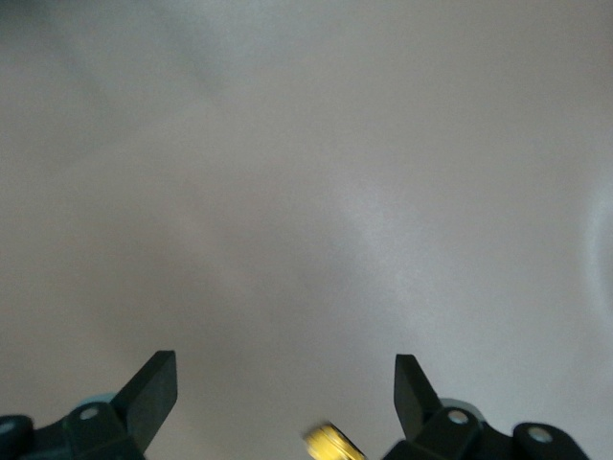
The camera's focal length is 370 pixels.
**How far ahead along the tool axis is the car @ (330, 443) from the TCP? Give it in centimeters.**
32.6 centimeters

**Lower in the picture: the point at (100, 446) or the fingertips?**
the point at (100, 446)

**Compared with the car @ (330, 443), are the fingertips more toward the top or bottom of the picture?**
top

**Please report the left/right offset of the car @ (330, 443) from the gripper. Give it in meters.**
right by 0.039 meters

